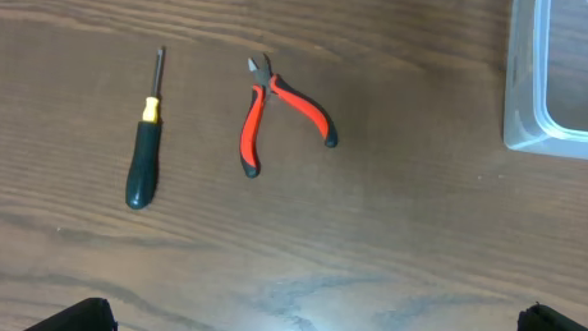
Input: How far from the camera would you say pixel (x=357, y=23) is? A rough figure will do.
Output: About 38 cm.
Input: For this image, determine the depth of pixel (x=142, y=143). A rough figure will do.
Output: It's roughly 37 cm from the lens.
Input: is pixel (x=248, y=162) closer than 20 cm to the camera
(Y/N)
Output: N
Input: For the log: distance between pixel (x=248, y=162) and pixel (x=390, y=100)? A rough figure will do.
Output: Somewhere around 13 cm.
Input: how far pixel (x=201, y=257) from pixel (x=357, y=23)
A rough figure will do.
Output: Roughly 25 cm.
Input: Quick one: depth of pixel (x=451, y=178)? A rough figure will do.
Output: It's about 34 cm away.
